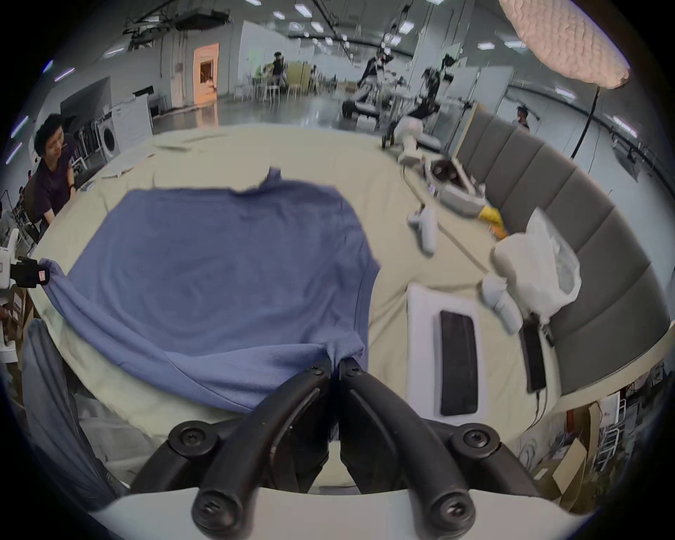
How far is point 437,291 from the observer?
31.2cm

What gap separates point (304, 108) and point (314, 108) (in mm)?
254

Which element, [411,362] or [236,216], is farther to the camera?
[236,216]

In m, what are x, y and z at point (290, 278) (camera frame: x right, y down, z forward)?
(-0.067, 0.012, 0.278)

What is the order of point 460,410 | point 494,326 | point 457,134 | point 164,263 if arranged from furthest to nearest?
1. point 457,134
2. point 494,326
3. point 164,263
4. point 460,410

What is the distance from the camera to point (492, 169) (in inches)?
21.77

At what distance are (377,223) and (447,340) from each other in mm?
255

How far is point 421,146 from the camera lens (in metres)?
1.955

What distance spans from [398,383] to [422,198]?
46.5 centimetres

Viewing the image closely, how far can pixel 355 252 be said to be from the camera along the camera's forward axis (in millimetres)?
315

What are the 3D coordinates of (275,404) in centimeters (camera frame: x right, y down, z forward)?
(-2.3, 5.0, 6.1)

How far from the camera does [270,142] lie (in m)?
0.581

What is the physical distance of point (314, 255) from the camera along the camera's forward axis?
307mm

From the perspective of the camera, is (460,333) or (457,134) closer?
(460,333)

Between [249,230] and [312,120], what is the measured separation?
10.616 feet

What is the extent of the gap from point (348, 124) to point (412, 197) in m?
3.086

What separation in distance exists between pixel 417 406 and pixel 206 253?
0.375 m

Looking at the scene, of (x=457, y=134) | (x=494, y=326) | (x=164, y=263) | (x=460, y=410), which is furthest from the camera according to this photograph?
(x=457, y=134)

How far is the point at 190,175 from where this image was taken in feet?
1.320

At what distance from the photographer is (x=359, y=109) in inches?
107.11

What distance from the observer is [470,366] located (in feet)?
0.742

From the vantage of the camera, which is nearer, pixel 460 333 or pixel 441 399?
pixel 441 399

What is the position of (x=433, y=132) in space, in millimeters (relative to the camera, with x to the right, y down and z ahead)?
(1873, -2705, 3010)
